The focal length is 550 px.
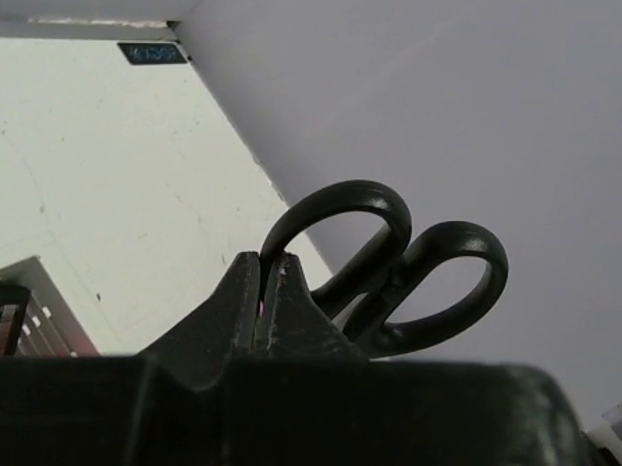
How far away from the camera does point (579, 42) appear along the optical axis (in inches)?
23.02

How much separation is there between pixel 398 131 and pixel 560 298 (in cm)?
28.2

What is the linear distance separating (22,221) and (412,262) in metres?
0.37

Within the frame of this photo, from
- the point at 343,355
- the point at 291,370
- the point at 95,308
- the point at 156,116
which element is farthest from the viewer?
the point at 156,116

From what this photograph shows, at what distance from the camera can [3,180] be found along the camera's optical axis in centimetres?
42.6

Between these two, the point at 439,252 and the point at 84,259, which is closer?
the point at 439,252

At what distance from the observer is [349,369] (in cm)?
3.4

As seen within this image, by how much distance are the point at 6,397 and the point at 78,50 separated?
0.61 metres

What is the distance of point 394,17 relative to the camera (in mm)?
651

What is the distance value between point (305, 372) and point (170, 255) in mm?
509

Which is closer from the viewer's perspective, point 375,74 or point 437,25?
point 437,25

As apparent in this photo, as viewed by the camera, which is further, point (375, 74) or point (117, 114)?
point (375, 74)

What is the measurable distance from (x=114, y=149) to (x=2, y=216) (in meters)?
0.15

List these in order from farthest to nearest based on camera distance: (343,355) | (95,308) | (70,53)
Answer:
(70,53)
(95,308)
(343,355)

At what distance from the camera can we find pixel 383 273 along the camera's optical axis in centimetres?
15.8

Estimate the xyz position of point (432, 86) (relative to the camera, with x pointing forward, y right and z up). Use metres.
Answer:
(0.658, 0.146, 0.177)

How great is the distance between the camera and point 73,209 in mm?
463

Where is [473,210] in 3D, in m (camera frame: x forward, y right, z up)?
(0.685, 0.201, 0.028)

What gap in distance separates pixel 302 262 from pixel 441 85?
0.894 ft

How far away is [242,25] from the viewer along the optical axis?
0.73 metres

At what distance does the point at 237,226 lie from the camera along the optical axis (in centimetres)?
62.0

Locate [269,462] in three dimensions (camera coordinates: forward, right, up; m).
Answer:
(0.031, -0.002, -0.013)

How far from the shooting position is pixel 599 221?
0.63 metres
